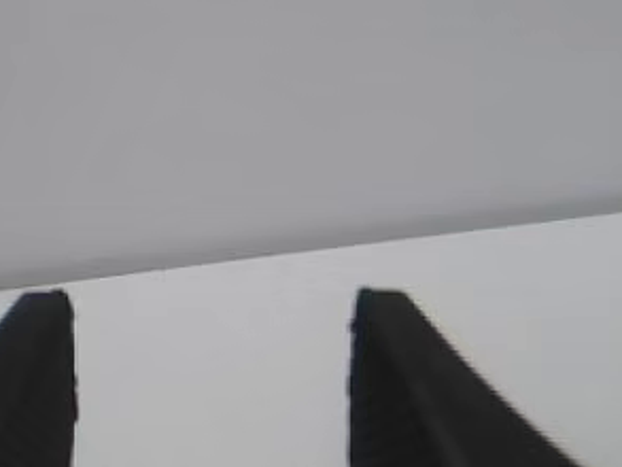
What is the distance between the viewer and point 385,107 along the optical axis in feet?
1.488

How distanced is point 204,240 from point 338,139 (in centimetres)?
7.1

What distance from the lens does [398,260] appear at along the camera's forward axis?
0.472 meters

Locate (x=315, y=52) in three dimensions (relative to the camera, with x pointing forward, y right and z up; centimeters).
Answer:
(43.1, 0.2, 7.2)

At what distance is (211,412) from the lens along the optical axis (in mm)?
388

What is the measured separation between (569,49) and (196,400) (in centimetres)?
21.2

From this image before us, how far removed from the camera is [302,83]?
1.435 ft

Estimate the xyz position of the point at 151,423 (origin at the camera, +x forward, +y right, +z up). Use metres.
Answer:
(0.383, -0.055, -0.065)

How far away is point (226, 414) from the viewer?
388mm

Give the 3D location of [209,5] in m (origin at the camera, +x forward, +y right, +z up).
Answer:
(0.407, -0.038, 0.086)

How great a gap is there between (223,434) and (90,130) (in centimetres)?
12.8

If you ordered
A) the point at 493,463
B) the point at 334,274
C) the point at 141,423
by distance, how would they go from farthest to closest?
the point at 334,274 > the point at 141,423 > the point at 493,463

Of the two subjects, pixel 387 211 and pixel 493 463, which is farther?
pixel 387 211

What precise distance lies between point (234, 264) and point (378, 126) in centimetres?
8.4

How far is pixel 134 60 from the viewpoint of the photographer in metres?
0.411

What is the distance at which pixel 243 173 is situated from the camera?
451 mm

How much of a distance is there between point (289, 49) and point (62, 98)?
9.1 centimetres

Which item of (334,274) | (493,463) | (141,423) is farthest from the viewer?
(334,274)

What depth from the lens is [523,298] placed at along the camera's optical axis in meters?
0.453

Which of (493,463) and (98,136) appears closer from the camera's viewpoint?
(493,463)

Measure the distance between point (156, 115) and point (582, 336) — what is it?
0.183 m

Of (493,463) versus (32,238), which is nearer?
(493,463)

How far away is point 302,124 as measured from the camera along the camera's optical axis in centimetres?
44.7
